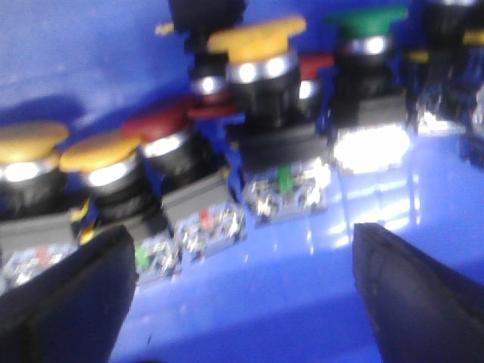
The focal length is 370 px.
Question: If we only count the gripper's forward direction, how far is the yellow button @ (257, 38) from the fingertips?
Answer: 2.0 inches.

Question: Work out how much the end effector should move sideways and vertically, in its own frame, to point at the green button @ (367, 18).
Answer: Right 2.1 inches, up 2.9 inches.

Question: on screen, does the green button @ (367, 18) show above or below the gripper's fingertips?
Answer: Above.

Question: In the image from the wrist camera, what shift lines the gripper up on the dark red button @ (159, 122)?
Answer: Left 1.4 inches, up 1.2 inches.

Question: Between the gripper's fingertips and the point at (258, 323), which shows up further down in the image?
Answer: The point at (258, 323).

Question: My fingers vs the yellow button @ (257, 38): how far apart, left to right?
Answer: Right 0.3 inches.

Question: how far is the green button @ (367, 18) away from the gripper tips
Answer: 4.7 inches.

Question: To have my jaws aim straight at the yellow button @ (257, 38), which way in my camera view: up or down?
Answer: Up.

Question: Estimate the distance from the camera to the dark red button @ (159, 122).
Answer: 6.6 inches.

